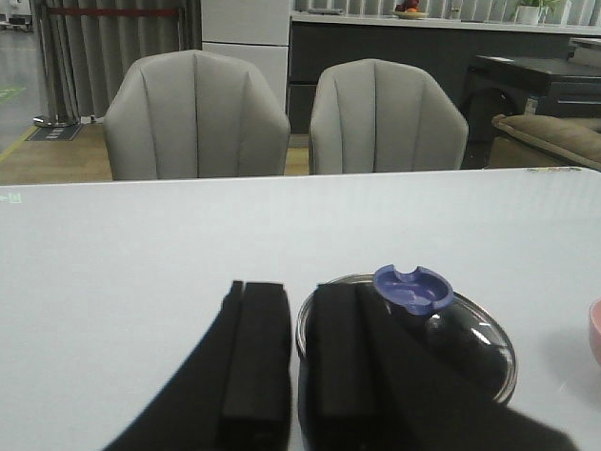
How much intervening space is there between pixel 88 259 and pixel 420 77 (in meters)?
1.11

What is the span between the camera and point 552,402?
0.44m

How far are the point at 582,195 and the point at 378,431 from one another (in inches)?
39.71

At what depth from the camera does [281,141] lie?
125.7 cm

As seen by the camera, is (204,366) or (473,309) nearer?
(204,366)

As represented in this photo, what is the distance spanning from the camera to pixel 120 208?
0.76 metres

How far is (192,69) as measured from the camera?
4.245 feet

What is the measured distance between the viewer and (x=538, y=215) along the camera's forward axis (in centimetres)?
82.4

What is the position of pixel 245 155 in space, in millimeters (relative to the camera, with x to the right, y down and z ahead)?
(-156, -197, 1312)

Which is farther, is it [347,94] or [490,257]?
[347,94]

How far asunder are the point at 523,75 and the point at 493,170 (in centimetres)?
117.7

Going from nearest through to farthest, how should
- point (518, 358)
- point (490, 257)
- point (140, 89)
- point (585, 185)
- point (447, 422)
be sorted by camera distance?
point (447, 422), point (518, 358), point (490, 257), point (585, 185), point (140, 89)

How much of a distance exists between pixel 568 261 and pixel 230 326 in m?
0.72

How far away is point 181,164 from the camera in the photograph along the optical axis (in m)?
1.32

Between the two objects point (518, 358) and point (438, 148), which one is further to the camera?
point (438, 148)

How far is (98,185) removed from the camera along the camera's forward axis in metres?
0.83

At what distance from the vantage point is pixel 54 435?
386mm

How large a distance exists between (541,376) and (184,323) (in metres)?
0.37

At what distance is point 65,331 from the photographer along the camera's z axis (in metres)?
0.49

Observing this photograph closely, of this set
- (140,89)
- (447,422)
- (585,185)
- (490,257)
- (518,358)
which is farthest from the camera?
(140,89)

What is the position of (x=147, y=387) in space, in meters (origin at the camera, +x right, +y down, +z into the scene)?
(-0.140, 0.147, 0.436)

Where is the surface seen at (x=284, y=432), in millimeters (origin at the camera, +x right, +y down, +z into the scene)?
(-3, 32, 74)

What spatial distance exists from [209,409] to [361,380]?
28 mm
